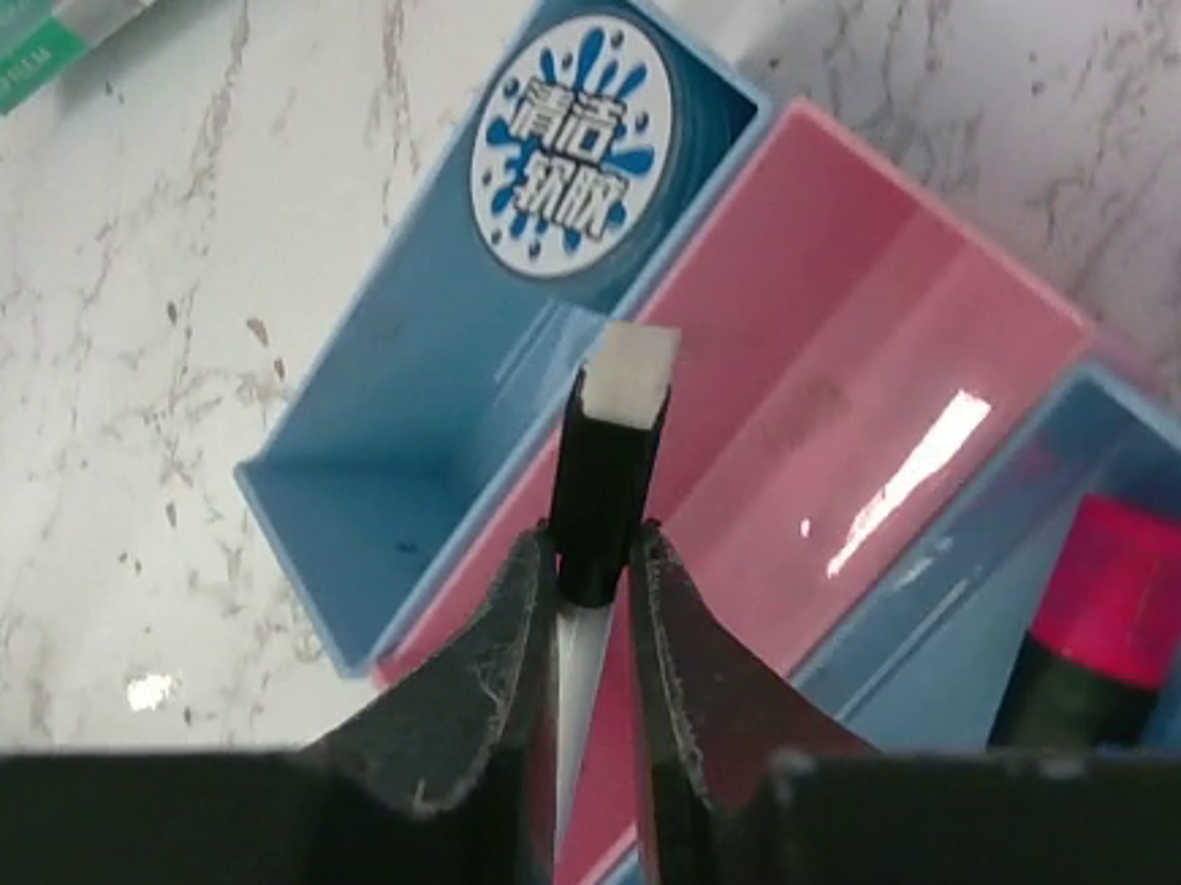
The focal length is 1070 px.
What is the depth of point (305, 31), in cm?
40.8
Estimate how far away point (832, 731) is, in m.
0.081
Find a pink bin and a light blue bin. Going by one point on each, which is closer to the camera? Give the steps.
Pink bin: at (872, 346), depth ≈ 26.3 cm
Light blue bin: at (438, 381), depth ≈ 31.3 cm
Compare the depths: 26.3 < 31.3
Closer to the camera: pink bin
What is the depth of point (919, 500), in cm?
25.5
